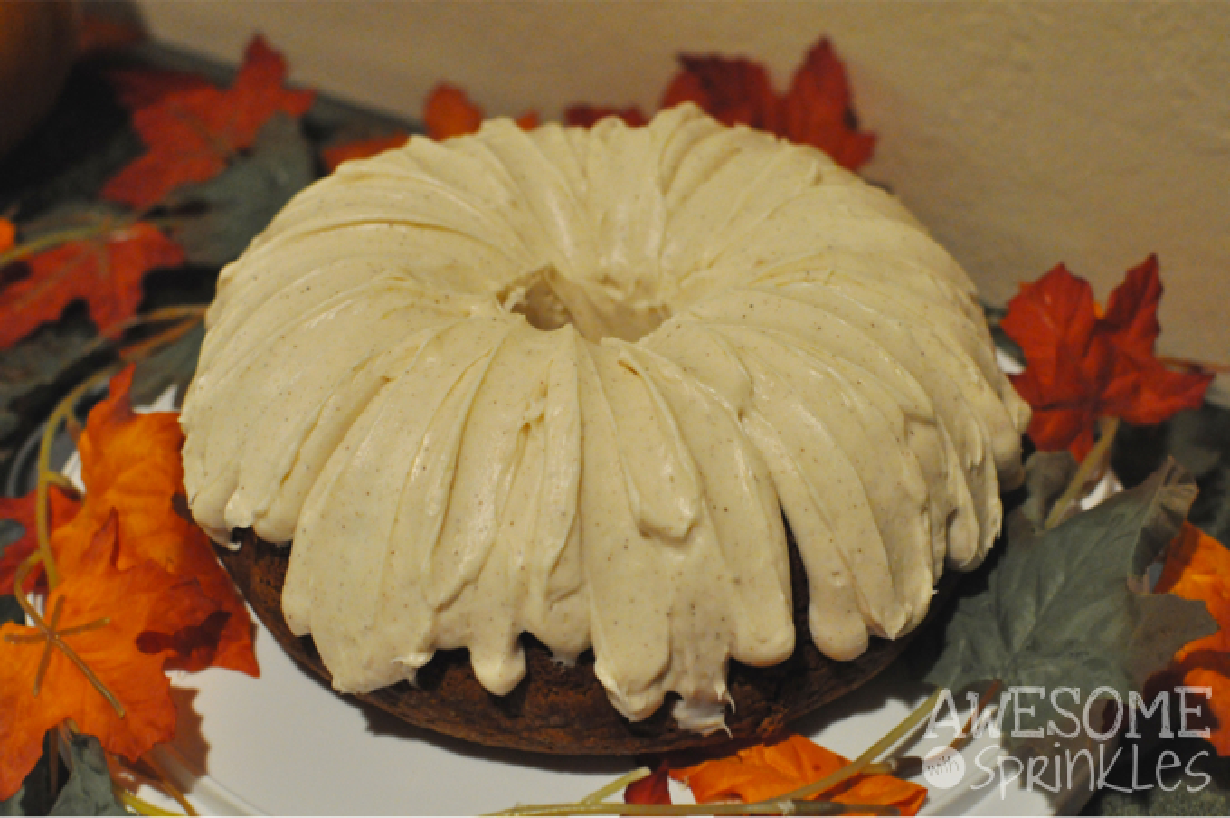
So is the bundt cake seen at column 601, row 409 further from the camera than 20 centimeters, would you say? Yes.
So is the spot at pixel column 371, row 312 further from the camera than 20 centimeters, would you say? Yes.
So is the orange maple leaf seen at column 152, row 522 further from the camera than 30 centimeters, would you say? Yes.
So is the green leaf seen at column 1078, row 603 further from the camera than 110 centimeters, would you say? No.
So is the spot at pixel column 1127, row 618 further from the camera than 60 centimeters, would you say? No.
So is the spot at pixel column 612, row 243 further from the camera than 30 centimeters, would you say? Yes.
